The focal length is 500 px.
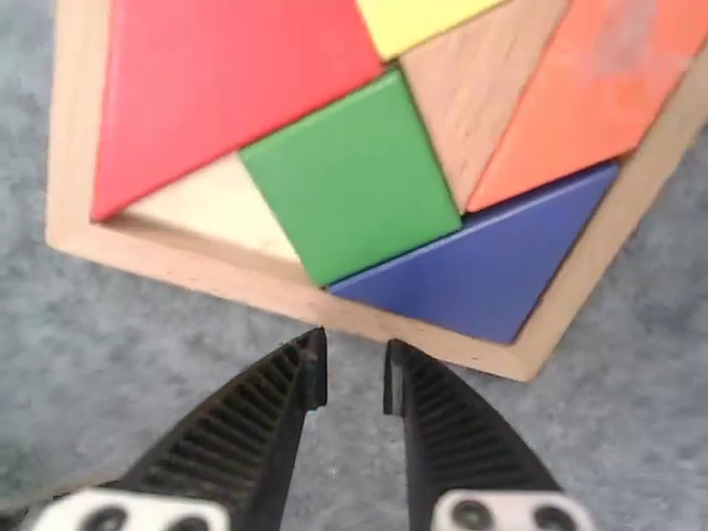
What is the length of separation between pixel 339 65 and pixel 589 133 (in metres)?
0.054

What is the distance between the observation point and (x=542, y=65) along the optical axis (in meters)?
0.099

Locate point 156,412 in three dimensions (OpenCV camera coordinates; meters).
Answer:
(-0.055, 0.043, 0.143)

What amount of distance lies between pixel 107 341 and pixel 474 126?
10.6cm

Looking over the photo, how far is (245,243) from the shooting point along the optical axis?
12.3 centimetres

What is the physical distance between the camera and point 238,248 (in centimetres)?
12.3

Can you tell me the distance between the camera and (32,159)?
4.40 inches

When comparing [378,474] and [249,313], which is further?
[378,474]

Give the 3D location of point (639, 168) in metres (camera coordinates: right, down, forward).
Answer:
(0.063, -0.020, 0.109)

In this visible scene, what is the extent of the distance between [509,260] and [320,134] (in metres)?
0.054

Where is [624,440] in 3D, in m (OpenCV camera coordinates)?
(0.078, 0.051, 0.142)

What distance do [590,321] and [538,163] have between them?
0.147 feet

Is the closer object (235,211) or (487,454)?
(487,454)

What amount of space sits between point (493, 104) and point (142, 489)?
9.6cm

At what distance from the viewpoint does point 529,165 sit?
0.109 metres

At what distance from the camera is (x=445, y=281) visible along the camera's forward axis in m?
0.123

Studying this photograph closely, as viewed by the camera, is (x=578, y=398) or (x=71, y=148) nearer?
(x=71, y=148)

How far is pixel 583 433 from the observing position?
0.141m

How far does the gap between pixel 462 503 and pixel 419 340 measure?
5.9 cm

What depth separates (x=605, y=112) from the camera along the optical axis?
0.339 ft

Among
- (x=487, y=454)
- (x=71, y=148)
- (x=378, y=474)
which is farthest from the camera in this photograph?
(x=378, y=474)

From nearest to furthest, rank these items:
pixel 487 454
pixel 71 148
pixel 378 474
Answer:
pixel 487 454
pixel 71 148
pixel 378 474

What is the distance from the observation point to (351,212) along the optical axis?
0.376 ft
